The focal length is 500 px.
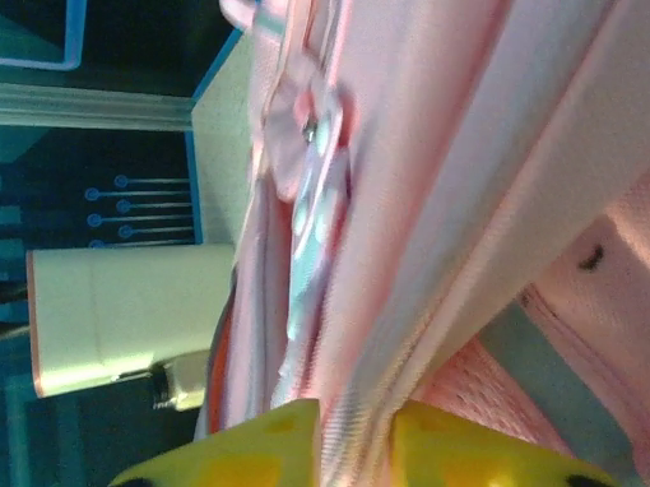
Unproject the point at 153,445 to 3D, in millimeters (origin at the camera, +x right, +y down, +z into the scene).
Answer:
(-237, 279, 700)

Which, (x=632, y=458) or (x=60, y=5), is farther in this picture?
(x=60, y=5)

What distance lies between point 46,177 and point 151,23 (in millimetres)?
272

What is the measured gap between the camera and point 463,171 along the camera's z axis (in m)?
0.071

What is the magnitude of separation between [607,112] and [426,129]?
0.085 feet

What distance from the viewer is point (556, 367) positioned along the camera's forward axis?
0.118 meters

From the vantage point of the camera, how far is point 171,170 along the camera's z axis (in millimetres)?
754

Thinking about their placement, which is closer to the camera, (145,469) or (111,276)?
(145,469)

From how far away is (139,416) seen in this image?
69.6 cm

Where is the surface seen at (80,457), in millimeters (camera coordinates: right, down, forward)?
(-316, 277, 659)

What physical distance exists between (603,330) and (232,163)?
49.9 centimetres

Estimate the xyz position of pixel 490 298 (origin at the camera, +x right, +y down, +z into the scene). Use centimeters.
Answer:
(2.5, 0.9, 7.6)

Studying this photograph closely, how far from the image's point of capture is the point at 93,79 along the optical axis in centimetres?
66.4

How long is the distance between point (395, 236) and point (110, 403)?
70.4cm

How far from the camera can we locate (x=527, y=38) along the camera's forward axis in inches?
2.53

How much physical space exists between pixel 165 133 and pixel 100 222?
6.39 inches

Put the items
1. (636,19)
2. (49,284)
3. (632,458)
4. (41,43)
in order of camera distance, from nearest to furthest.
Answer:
(636,19) < (632,458) < (49,284) < (41,43)

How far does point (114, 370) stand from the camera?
49.1cm

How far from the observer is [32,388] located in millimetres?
642

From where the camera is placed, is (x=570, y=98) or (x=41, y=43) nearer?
(x=570, y=98)

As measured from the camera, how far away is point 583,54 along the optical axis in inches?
2.43

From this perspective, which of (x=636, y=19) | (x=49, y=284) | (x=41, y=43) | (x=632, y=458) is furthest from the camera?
(x=41, y=43)

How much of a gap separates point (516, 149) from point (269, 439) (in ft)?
0.180
